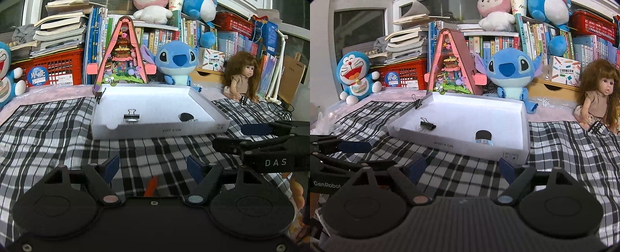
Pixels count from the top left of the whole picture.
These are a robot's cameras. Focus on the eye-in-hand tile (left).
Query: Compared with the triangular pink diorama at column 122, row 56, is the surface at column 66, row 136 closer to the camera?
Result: Yes.
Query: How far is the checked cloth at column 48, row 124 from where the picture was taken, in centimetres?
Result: About 26.0cm.
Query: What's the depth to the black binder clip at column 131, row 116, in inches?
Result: About 11.8in.
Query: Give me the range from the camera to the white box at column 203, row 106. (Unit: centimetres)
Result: About 41.4cm.
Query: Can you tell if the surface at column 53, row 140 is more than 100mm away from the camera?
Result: Yes.
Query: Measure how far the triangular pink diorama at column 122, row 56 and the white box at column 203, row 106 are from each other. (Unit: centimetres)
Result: About 28.9cm.
